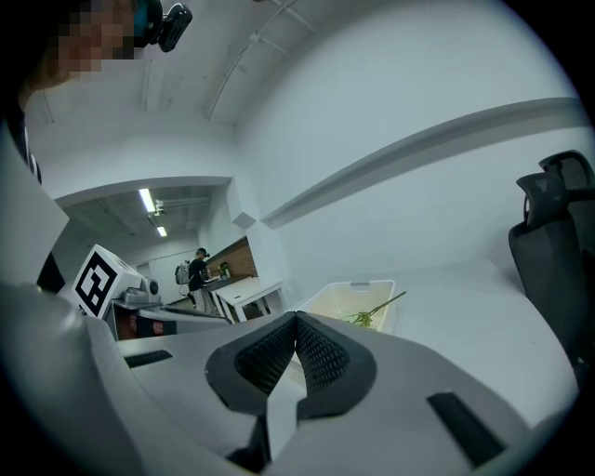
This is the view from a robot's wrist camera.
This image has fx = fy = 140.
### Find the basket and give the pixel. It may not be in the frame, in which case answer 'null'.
<329, 304>

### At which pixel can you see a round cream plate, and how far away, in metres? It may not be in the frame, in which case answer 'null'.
null

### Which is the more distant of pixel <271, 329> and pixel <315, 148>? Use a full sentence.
Of the two, pixel <271, 329> and pixel <315, 148>, the farther is pixel <315, 148>.

